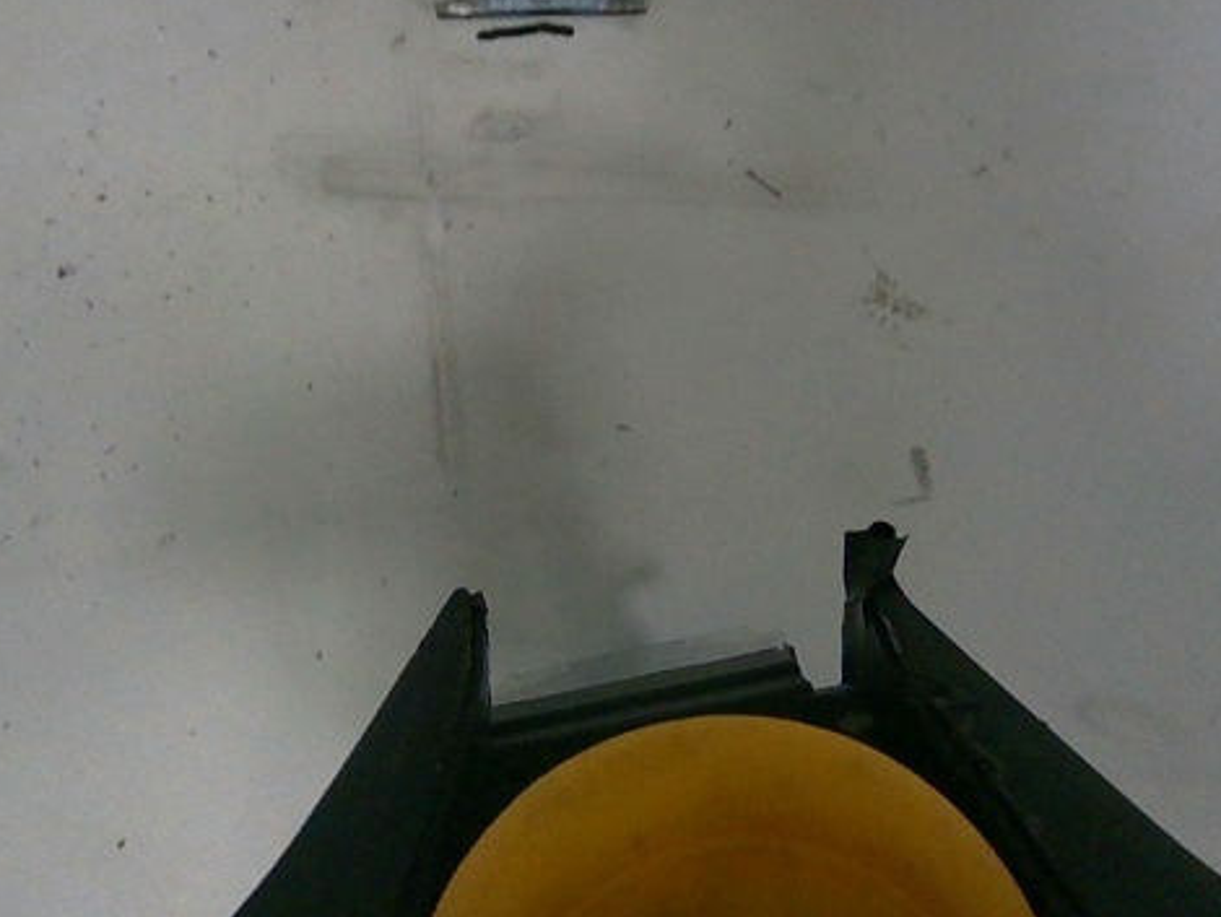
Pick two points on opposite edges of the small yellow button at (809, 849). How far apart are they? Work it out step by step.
Real span ≈ 3.2 cm
Edge pixels: (474, 849), (993, 849)
Span in pixels = 993 - 474 = 519 px
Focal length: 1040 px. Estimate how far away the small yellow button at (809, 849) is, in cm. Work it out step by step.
Distance = focal length × real span / span in pixels = 1040 × 3.2 / 519 = 6.4 cm
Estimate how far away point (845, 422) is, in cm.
14.9
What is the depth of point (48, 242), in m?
0.154
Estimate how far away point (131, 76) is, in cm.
15.8
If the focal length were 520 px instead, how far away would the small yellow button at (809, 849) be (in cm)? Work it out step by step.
Distance = focal length × real span / span in pixels = 520 × 3.2 / 519 = 3.2 cm
